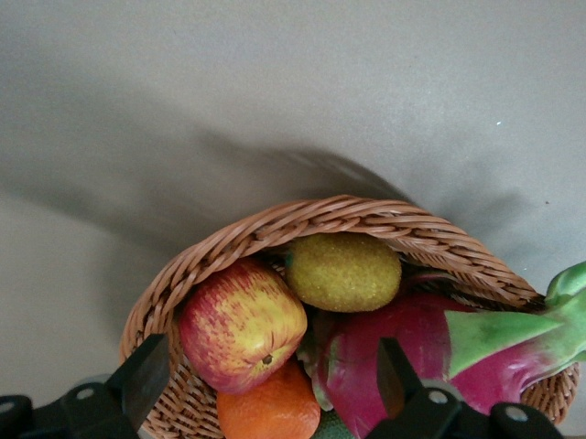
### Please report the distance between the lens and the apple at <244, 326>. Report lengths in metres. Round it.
0.18

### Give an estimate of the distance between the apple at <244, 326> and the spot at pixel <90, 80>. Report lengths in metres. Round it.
0.15

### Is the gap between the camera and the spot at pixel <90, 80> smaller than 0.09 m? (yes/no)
No.

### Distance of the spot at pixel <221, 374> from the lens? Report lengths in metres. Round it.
0.18

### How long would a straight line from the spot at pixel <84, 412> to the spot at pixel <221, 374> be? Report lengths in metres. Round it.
0.09

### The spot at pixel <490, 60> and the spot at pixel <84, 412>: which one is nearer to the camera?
spot at pixel <84, 412>

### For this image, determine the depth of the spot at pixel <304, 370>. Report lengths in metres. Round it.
0.24

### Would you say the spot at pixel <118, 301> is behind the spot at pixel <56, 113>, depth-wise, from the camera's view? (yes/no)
Yes.

